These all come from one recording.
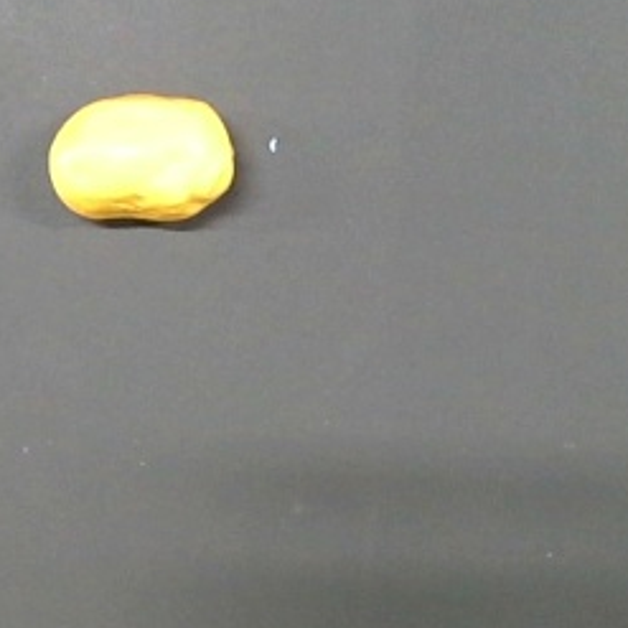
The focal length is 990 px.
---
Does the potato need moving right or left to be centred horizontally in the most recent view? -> Right
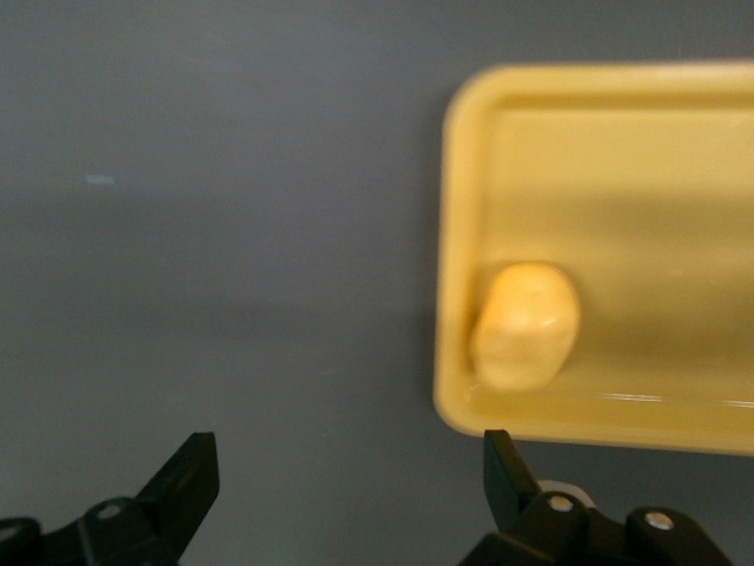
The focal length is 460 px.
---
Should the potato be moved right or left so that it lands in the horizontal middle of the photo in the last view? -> Left
